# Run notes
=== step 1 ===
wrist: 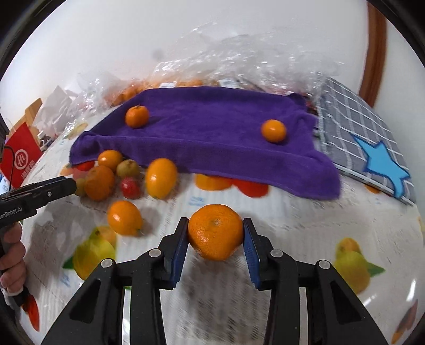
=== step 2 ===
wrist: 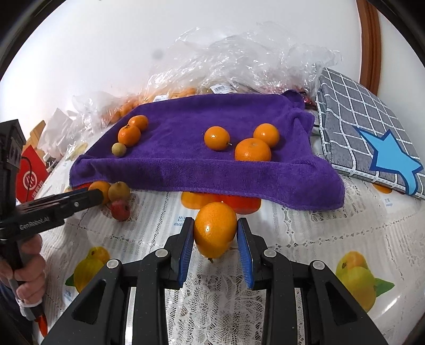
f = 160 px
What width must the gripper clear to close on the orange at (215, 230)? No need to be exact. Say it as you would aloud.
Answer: One inch
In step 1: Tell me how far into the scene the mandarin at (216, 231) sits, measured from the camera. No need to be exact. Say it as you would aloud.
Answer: Four inches
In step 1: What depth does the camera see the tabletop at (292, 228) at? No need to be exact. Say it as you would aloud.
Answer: Five inches
